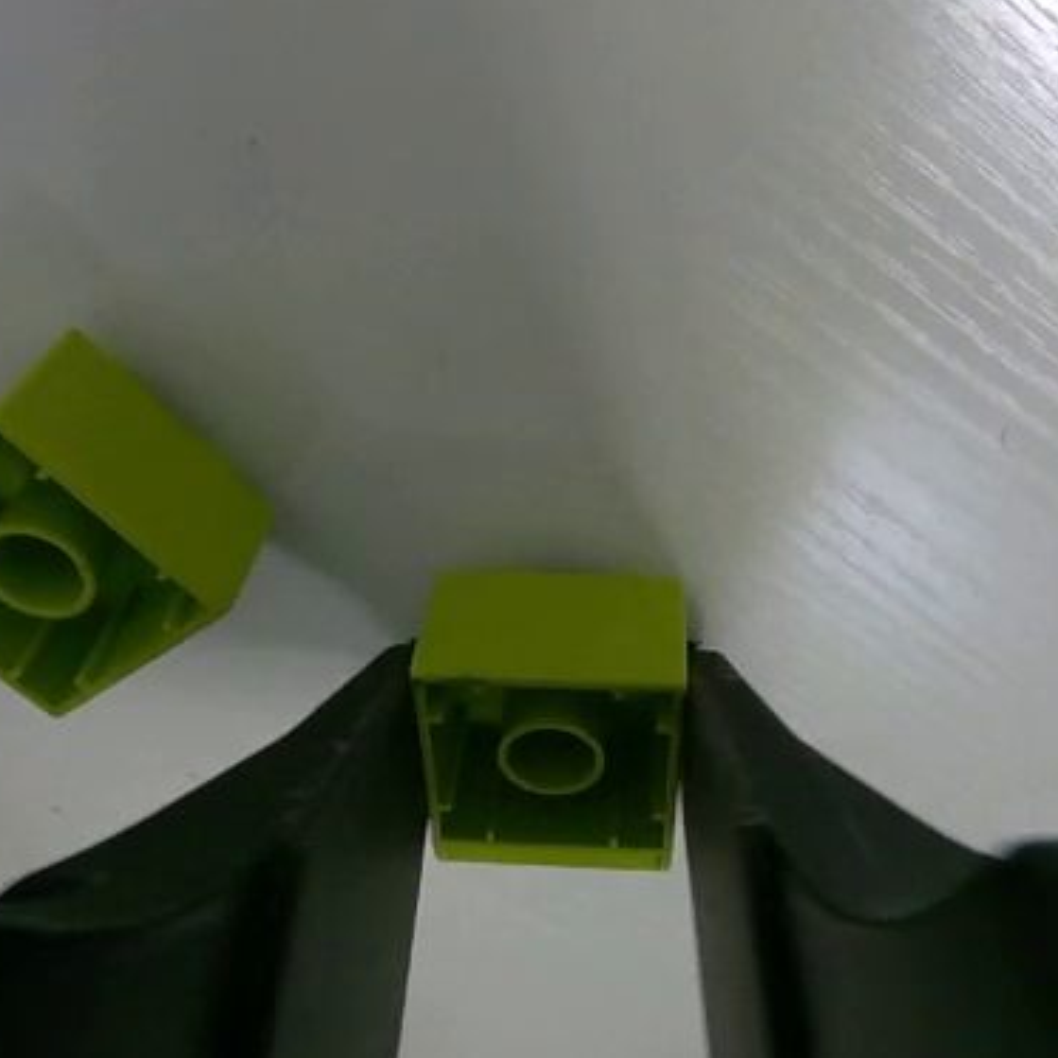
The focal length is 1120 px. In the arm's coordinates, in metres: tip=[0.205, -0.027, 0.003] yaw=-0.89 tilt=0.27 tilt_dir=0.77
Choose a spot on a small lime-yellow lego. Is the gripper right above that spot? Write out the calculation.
Small lime-yellow lego: pixel (551, 716)
Where the gripper would land: (553, 669)
Gap right in the picture ≈ 0.001 m
Gap up in the picture ≈ 0.006 m (measured parallel to the ground, though from here the point appears below the landing spot)
Picture right, in the arm's axes = (cos(yaw), sin(yaw)) = (cos(-0.89), sin(-0.89)) = (0.629, -0.777)
Picture up, in the arm's axes = (-sin(yaw), cos(yaw)) = (0.777, 0.629)
Move = gap right · picture right + gap up · picture up = 0.001 · (0.629, -0.777) + 0.006 · (0.777, 0.629) = (0.005, 0.003) m
Target = tip + move = (0.205, -0.027) + (0.005, 0.003) = (0.210, -0.024) m
Length of the move = √(0.005² + 0.003²) = 0.006 m
Lined up (within 0.02 m)? 0.006 < 0.02, so yes
